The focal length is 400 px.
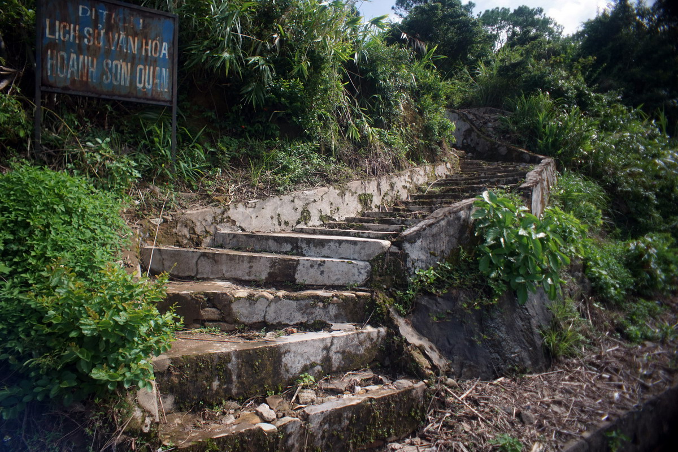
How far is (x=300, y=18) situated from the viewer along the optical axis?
5.08 meters

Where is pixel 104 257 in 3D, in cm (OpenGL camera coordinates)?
(-143, -19, -244)

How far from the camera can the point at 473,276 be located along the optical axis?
3.28 metres

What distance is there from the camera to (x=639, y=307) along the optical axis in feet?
13.9

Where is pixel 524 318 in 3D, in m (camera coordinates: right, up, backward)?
(1.52, -0.76, -3.28)

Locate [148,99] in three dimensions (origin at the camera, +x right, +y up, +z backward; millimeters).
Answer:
(-1832, 1214, -3857)

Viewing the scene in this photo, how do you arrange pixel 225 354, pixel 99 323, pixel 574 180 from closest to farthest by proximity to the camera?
pixel 99 323 < pixel 225 354 < pixel 574 180

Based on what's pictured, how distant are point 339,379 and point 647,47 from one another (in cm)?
559

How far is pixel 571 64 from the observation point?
31.1 feet

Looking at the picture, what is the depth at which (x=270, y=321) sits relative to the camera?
289 cm

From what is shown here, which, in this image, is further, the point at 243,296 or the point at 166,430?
the point at 243,296

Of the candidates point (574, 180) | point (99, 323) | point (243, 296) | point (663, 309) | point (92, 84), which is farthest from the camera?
point (574, 180)

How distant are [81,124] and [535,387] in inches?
180

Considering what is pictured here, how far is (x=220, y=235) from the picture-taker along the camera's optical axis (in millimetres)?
3928

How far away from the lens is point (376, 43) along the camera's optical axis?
620cm

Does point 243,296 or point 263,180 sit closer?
point 243,296

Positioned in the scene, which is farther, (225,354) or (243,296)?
(243,296)

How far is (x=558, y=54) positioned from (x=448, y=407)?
34.4 ft

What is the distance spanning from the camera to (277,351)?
8.01ft

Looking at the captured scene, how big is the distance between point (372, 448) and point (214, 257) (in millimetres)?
1913

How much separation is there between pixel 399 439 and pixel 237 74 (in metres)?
4.13

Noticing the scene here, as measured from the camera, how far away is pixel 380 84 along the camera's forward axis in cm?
629

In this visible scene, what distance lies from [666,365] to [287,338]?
3330 millimetres
